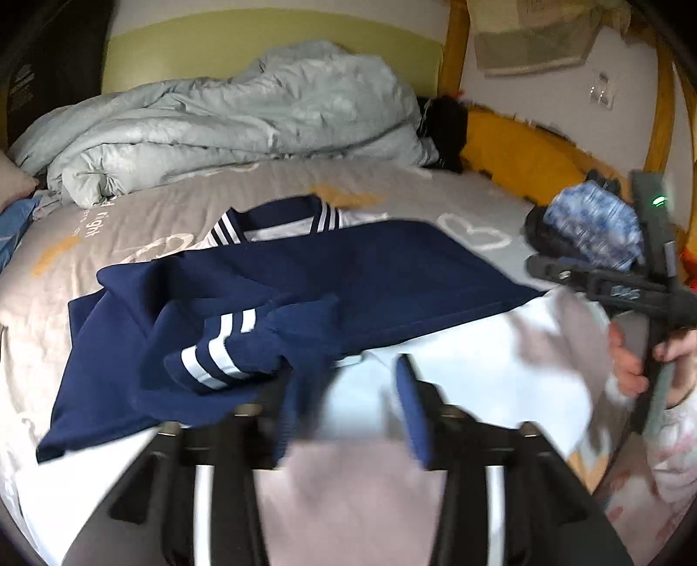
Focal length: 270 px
Q1. So how far away from us is the striped sleeve cuff at pixel (218, 353) in this picture?
A1. 157 mm

Q2. When you look at this photo, can you tell me which of the two, the spot at (297, 109) or the spot at (518, 406), is positioned farther away from the camera that took it?
A2. The spot at (297, 109)

Q3. What's the range from the camera to the spot at (221, 156)?
A3. 512 mm

Q4. camera to the spot at (453, 453) distance pls
A4. 60 mm

Q5. What's the distance from my viewpoint to the spot at (490, 266)?
A5. 324 mm

Q6. From where the camera sits, does the spot at (393, 504) lie nearer than the spot at (116, 274)?
A6. Yep

